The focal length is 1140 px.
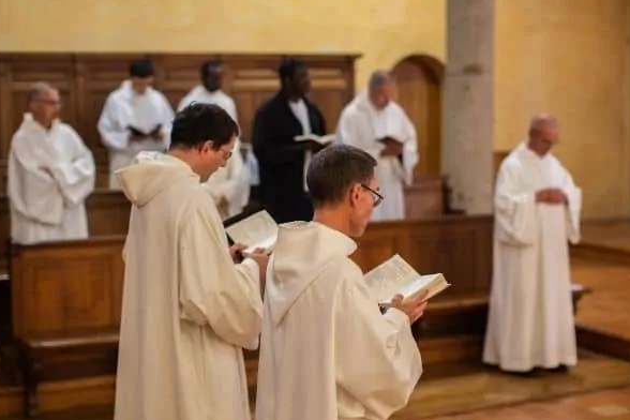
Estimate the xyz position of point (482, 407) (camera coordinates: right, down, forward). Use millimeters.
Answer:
(1027, 1211, 6959)

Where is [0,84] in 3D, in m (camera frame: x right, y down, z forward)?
(-3.09, -1.24, 11.31)

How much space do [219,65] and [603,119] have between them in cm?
619

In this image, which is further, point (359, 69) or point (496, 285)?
point (359, 69)

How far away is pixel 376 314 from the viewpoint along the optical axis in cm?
317

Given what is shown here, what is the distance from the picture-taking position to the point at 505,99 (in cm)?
1444

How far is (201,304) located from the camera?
3.74m

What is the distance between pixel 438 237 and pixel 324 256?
17.2ft

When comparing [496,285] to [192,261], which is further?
[496,285]

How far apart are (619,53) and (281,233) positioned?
12.6 m

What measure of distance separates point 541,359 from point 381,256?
4.36 ft

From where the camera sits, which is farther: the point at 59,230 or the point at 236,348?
the point at 59,230

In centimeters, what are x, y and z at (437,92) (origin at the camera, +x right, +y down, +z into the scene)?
(153, -147, 1427)

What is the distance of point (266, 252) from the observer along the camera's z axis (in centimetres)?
416

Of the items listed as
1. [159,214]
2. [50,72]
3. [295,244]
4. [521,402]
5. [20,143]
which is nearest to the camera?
[295,244]

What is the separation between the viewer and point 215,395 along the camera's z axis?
3.90 m

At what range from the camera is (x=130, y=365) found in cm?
394

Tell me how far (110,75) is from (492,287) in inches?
210

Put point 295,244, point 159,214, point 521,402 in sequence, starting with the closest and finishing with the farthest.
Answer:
point 295,244, point 159,214, point 521,402

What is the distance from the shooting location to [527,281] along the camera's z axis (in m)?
7.86

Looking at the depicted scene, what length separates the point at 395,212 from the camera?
9.61 m

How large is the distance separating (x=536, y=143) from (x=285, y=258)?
4886mm

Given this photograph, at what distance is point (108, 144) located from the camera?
10905 millimetres
